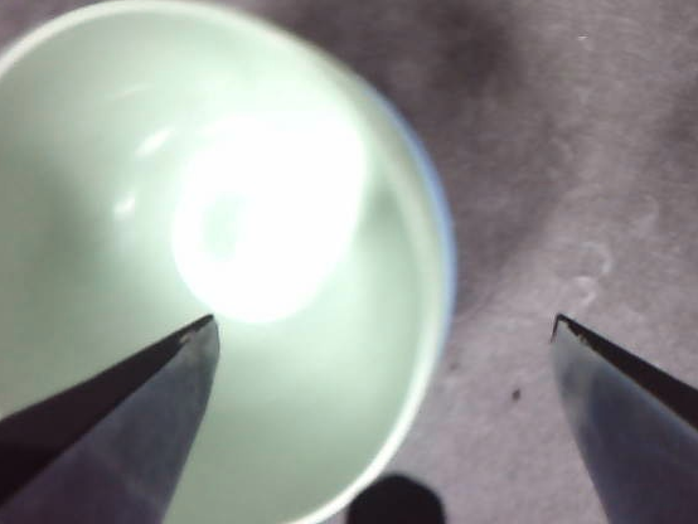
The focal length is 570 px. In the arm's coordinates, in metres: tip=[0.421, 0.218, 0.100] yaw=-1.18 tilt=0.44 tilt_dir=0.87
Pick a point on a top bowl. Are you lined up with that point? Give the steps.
Top bowl: at (202, 247)
Where the gripper would land: (408, 311)
Error right in the picture ≈ -0.085 m
Error up in the picture ≈ 0.017 m
Picture right, in the arm's axes = (cos(yaw), sin(yaw)) = (cos(-1.18), sin(-1.18)) = (0.381, -0.925)
Picture up, in the arm's axes = (-sin(yaw), cos(yaw)) = (0.925, 0.381)
Move = error right × picture right + error up × picture up = -0.085 × (0.381, -0.925) + 0.017 × (0.925, 0.381) = (-0.017, 0.085) m
Goal = tip + move = (0.421, 0.218) + (-0.017, 0.085) = (0.404, 0.303) m
Length of the move = √((-0.017)² + 0.085²) = 0.087 m
Lined up (within 0.02 m)? 0.087 ≥ 0.02, so no
